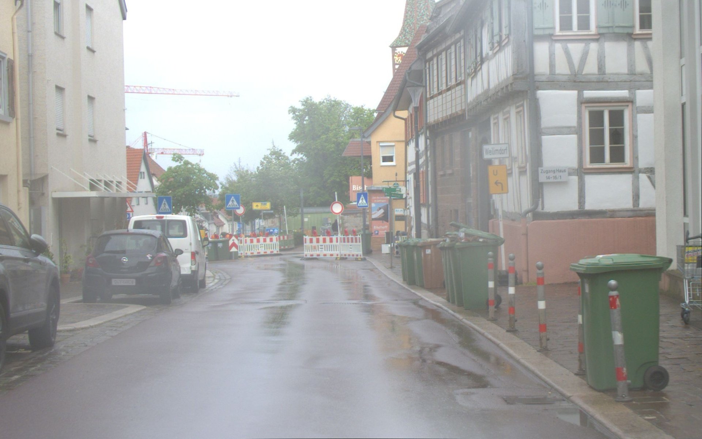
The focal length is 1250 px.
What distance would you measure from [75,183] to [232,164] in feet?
83.3

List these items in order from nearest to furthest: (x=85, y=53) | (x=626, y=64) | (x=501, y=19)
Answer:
(x=626, y=64) → (x=501, y=19) → (x=85, y=53)

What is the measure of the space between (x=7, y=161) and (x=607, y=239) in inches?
529

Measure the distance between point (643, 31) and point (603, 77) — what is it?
48.6 inches

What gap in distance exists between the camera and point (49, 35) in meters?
34.0

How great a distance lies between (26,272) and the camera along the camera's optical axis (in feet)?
39.2

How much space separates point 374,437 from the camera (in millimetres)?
8343

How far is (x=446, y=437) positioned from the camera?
8.40 m

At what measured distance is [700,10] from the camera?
18.6 metres

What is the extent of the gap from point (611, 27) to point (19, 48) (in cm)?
1382

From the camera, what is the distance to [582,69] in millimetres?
26143

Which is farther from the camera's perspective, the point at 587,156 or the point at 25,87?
the point at 25,87

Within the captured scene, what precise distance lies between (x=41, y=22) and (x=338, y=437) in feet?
90.9

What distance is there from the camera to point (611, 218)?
1024 inches

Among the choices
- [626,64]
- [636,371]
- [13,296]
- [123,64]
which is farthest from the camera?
[123,64]

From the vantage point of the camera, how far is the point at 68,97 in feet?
116

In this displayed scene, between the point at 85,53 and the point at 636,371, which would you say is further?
the point at 85,53

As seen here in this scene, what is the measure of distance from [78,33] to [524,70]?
1565 centimetres

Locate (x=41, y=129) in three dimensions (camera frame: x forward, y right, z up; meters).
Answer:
(33.91, -8.30, 2.30)

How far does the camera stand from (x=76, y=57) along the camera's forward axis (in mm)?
36509

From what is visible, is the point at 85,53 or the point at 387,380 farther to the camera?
the point at 85,53

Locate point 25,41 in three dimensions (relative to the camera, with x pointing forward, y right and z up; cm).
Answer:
(3031, -782, 417)

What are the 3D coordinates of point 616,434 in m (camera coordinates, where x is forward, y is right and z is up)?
(8.55, 1.83, -1.49)
